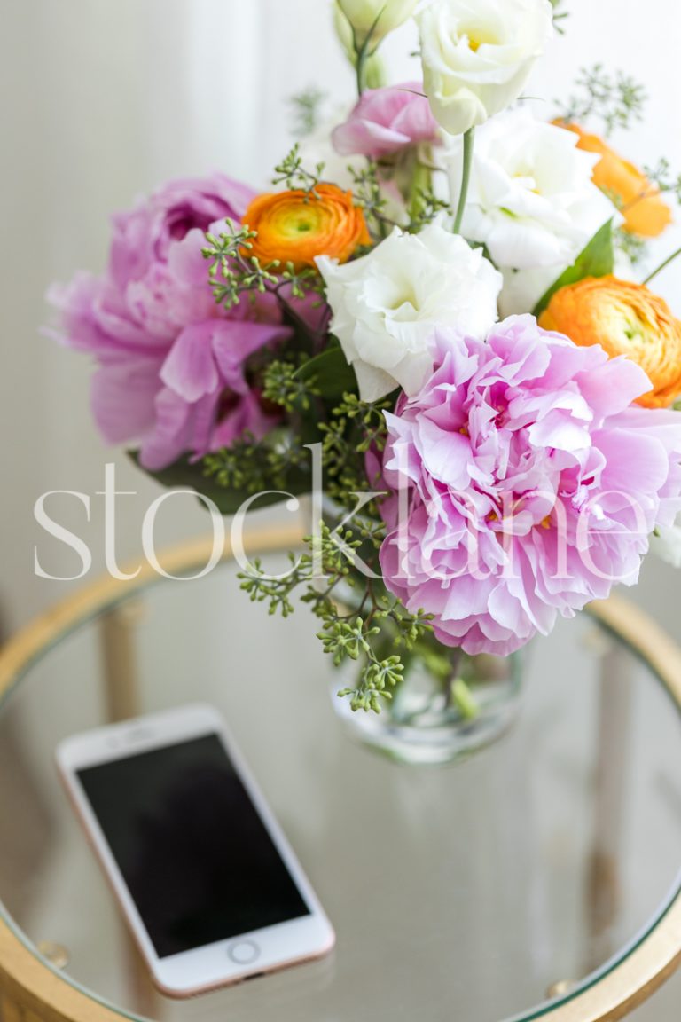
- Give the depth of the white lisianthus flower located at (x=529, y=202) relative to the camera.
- Approximately 63.1 cm
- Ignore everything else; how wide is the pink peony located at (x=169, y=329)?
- Approximately 10.6 cm
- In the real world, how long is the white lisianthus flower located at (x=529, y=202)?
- Approximately 7.1 cm
